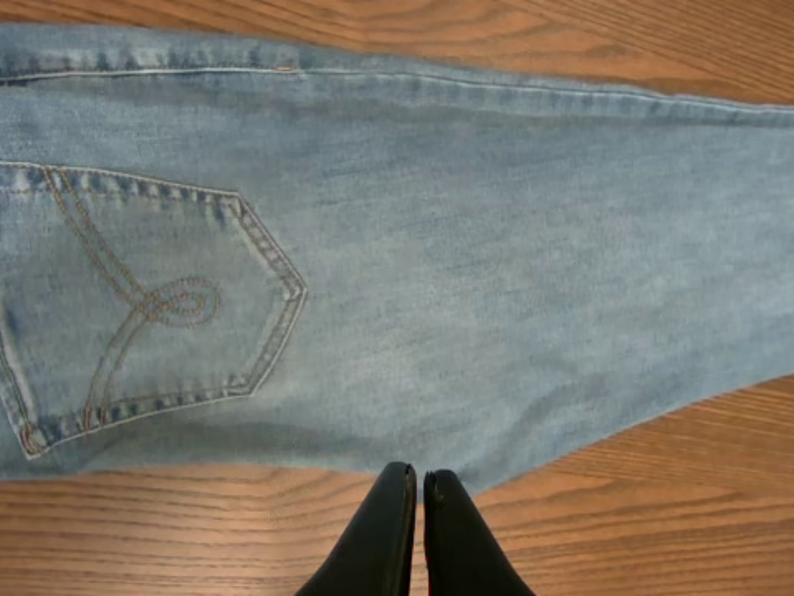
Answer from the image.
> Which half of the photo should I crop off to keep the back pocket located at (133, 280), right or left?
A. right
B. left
A. right
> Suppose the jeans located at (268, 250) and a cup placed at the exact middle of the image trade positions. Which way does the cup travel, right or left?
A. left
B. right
A. left
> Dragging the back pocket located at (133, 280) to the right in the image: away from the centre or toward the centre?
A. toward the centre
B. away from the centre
A. toward the centre
